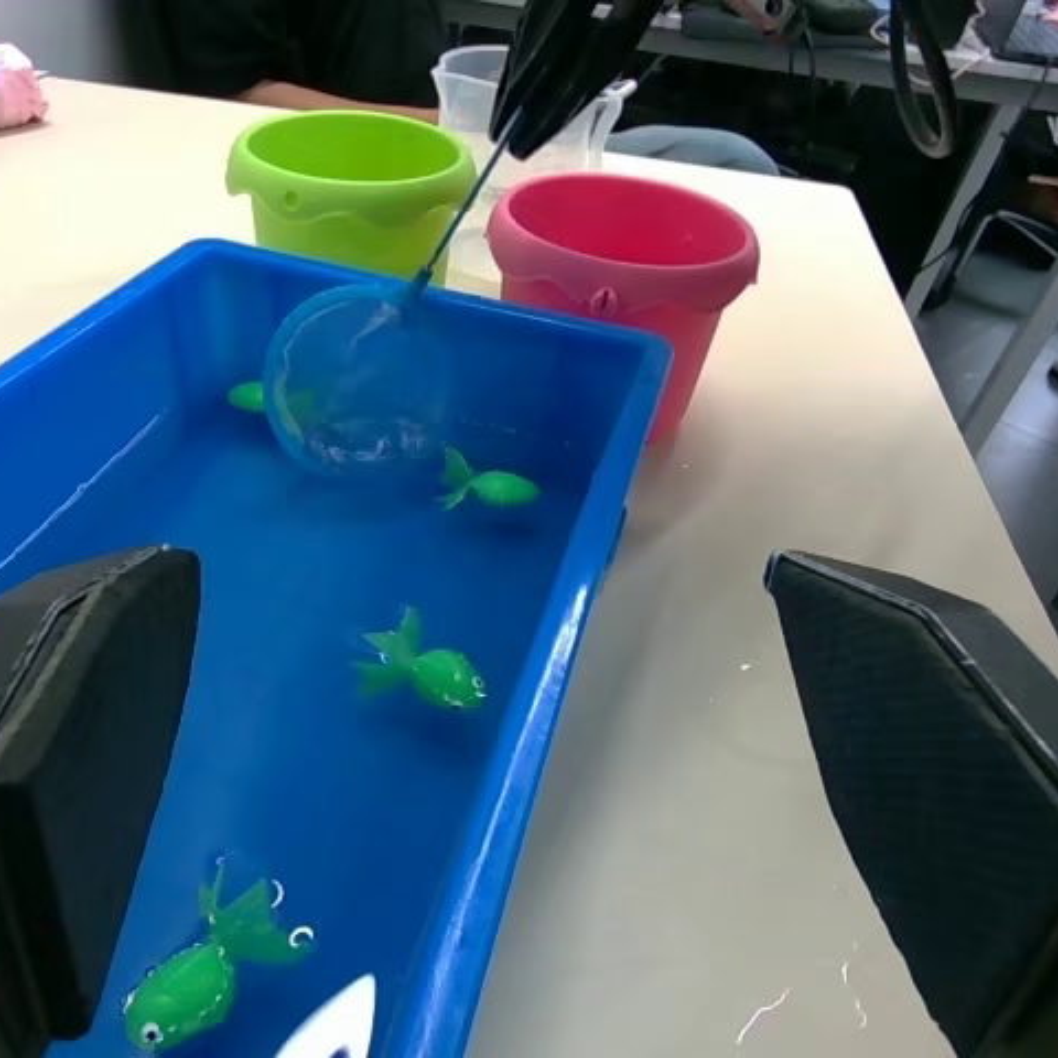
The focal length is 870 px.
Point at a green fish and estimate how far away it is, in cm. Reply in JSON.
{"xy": [186, 992], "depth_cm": 17.8}
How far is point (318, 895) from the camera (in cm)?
20.8
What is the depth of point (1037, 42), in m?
1.103
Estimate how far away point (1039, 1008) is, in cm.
6.2
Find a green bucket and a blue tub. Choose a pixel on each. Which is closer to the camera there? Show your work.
Green bucket: at (362, 188), depth: about 35.5 cm
Blue tub: at (102, 441), depth: about 30.8 cm
Depths: 30.8 < 35.5
Closer to the camera: blue tub
